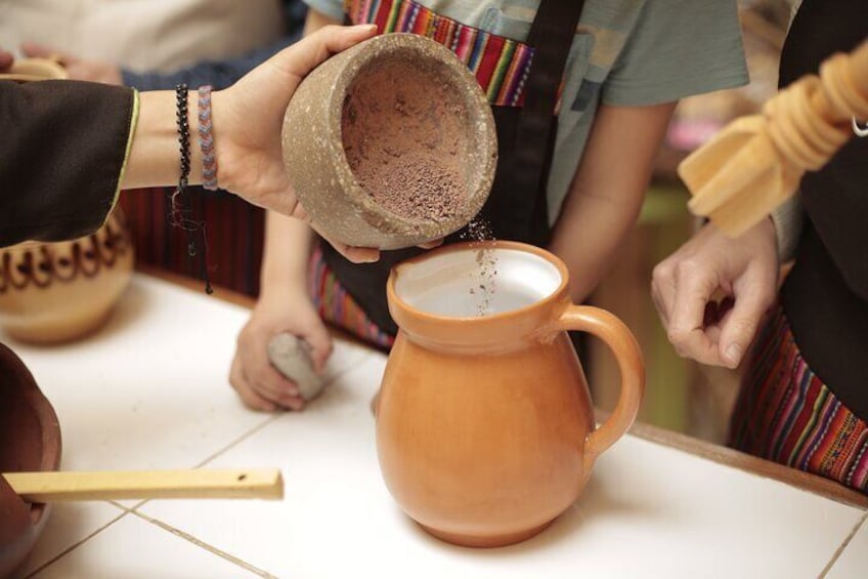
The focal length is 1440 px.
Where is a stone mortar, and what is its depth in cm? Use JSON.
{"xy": [391, 142], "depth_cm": 90.2}
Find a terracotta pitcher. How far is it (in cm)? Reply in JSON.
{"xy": [493, 391], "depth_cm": 84.5}
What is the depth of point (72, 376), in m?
1.107
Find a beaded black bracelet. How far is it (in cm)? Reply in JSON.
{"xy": [182, 188], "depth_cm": 96.4}
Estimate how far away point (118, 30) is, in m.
1.395
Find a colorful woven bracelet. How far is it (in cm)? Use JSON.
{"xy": [207, 139], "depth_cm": 96.2}
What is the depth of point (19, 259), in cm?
110.1
